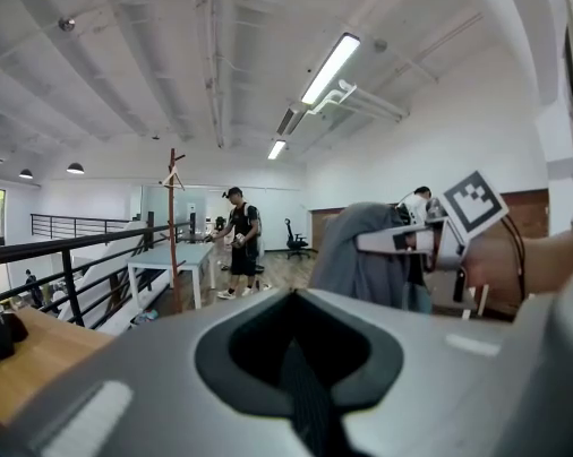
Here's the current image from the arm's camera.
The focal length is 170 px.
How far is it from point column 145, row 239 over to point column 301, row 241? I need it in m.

In the real scene, point column 145, row 239 and point column 301, row 241 are separated by 3.56 m, point to point.

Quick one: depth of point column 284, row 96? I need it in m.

Seen from the camera, point column 284, row 96 lies at a depth of 2.63 m.

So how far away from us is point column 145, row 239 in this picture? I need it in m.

In camera coordinates, point column 145, row 239 has a depth of 2.12 m.

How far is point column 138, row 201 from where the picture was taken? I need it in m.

The camera is separated from point column 138, row 201 by 4.41 m.

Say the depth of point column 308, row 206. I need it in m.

The depth of point column 308, row 206 is 5.62 m.

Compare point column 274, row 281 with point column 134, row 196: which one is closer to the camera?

In the depth comparison of point column 274, row 281 and point column 134, row 196, the closer one is point column 274, row 281.

